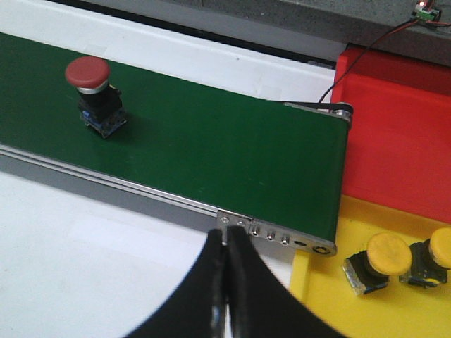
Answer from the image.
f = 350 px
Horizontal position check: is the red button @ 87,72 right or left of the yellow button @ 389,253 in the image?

left

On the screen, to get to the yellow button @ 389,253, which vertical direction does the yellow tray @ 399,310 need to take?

up

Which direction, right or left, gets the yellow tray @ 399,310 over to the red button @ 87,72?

left

